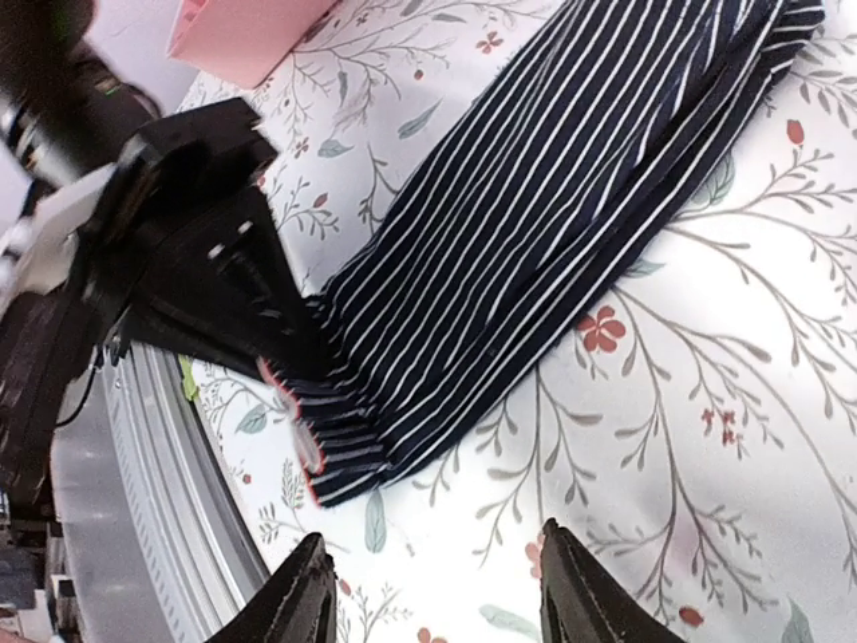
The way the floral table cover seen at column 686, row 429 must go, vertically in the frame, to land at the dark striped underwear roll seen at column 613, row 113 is up.
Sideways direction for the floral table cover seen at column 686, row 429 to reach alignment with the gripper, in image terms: left.
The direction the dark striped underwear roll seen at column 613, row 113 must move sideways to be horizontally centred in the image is left.
